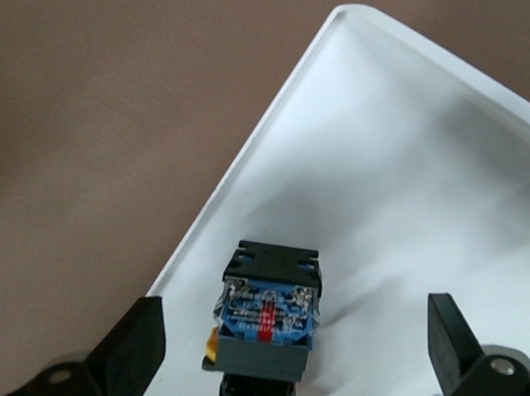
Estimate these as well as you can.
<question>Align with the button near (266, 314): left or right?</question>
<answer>Left, judging by the image.</answer>
